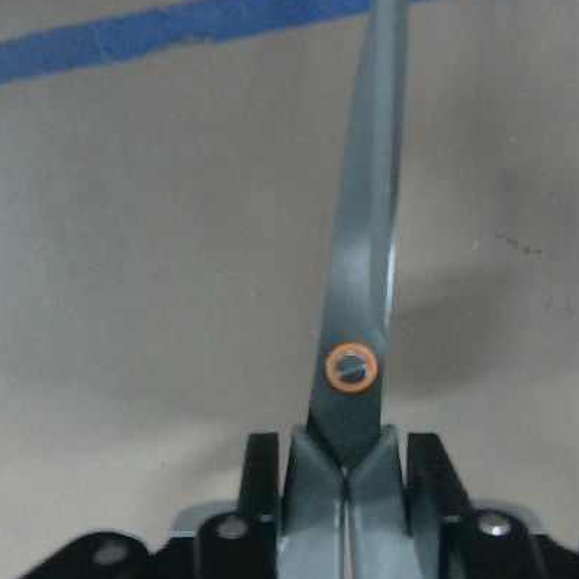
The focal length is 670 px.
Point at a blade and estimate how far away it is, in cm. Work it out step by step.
Pixel: (359, 299)
Opposite edges: (336, 210), (394, 215)
Size in pixels = sqrt((394 - 336)^2 + (215 - 210)^2) = 58 px
Physical size ≈ 1.2 cm
Distance = focal length * physical size / size in pixels = 670 * 1.2 / 58 = 13.9 cm
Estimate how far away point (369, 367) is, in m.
0.137
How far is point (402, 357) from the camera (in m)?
0.185
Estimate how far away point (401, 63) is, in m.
0.135
